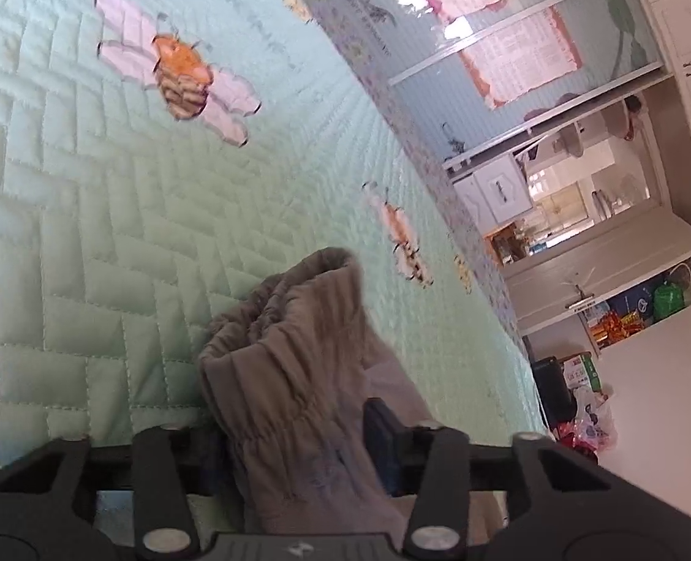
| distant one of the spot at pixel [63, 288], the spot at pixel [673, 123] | the spot at pixel [673, 123] |
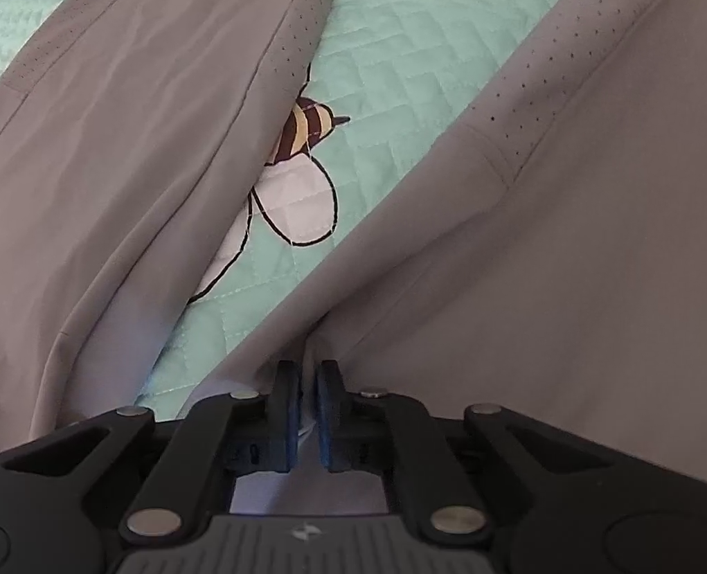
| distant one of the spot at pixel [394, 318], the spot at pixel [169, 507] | the spot at pixel [394, 318] |
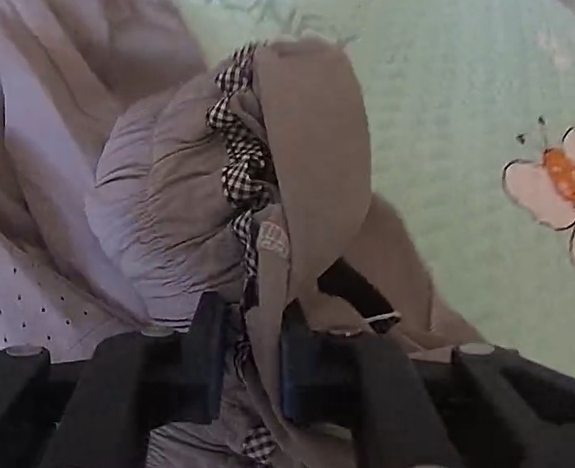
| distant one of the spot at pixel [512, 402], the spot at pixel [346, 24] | the spot at pixel [346, 24] |
